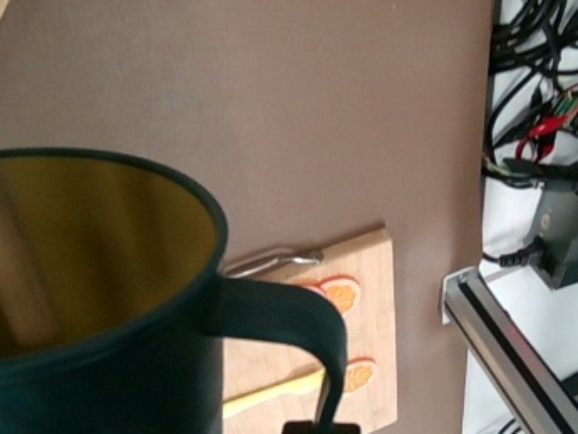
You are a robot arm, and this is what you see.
<question>Give a pixel on the cup, and its distance along the optical axis in centimetres. Don't guess: give "n/a" if it isn't shown.</question>
<answer>[20, 382], 10.5 centimetres</answer>
